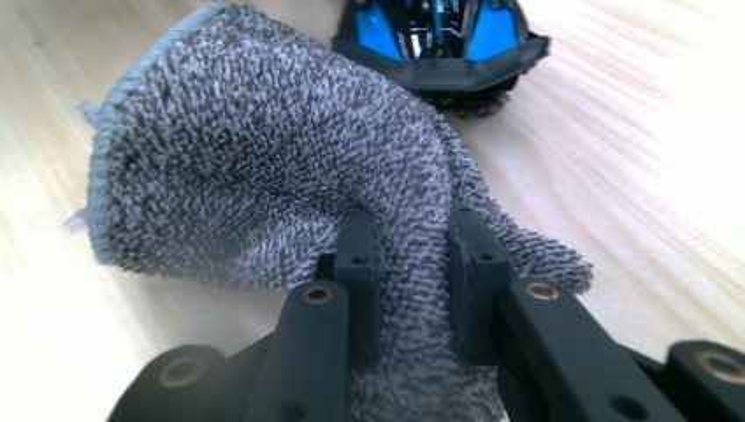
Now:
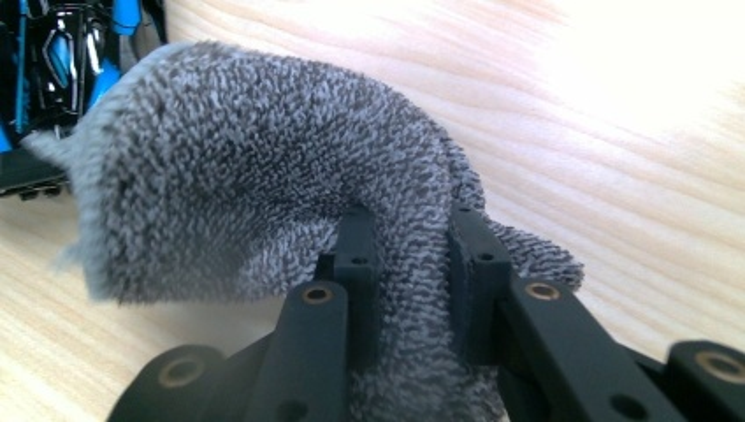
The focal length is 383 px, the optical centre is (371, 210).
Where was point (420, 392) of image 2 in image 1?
moved
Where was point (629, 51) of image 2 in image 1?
out of view
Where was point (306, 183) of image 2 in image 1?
moved
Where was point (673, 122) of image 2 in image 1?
out of view
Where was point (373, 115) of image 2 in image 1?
moved
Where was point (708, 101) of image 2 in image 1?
out of view
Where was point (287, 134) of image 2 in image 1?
moved
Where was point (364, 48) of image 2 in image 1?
[695, 47]
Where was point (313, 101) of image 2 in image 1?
moved
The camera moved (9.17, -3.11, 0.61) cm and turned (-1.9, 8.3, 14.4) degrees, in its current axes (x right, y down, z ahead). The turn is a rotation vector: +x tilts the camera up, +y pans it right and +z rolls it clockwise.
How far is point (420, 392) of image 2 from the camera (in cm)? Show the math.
Match in image 1: it moved, so can't triangulate
Depth ≈ 7.7 cm
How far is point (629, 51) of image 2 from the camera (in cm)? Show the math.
Match in image 1: out of view, so can't triangulate
Depth ≈ 16.5 cm
